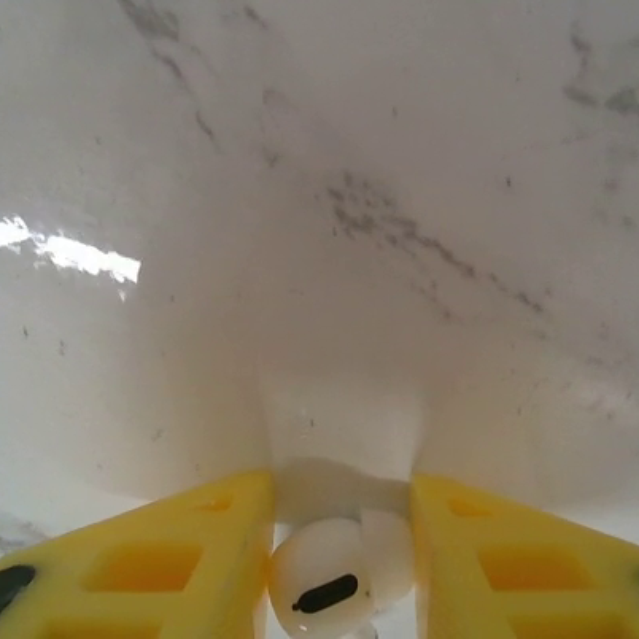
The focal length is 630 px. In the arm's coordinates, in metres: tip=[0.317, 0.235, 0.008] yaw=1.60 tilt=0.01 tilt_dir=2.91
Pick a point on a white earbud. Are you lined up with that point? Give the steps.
White earbud: pixel (328, 580)
Spot straight below the gripper: (341, 500)
Gap right in the image ≈ -0.002 m
Gap up in the image ≈ -0.002 m
Image right, in the arm's axes = (cos(yaw), sin(yaw)) = (cos(1.60), sin(1.60)) = (-0.029, 1.000)
Image up, in the arm's axes = (-sin(yaw), cos(yaw)) = (-1.000, -0.029)
Move = gap right × image right + gap up × image up = -0.002 × (-0.029, 1.000) + (-0.002) × (-1.000, -0.029) = (0.002, -0.002) m
New position = tip + move = (0.317, 0.235) + (0.002, -0.002) = (0.319, 0.233) m
Length of the move = √(0.002² + (-0.002)²) = 0.003 m
Lined up (within 0.02 m)? 0.003 < 0.02, so yes
